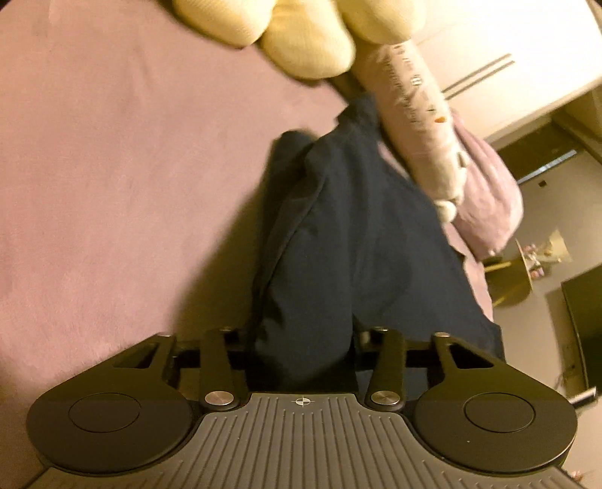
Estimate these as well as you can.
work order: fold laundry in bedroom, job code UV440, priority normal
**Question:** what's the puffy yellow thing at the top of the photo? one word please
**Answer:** cushion

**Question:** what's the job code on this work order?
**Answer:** the job code is UV440.

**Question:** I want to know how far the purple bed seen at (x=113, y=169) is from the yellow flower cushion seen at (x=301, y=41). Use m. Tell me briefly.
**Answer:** roughly 0.336 m

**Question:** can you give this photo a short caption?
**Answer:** gripper picking up dark fabric on a bed

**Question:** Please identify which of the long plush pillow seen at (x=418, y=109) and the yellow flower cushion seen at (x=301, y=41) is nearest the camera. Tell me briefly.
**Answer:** Closer: the yellow flower cushion

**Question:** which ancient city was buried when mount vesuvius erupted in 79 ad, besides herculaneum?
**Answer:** pompeii

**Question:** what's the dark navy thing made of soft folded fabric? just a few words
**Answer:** a piece of clothing or cloth

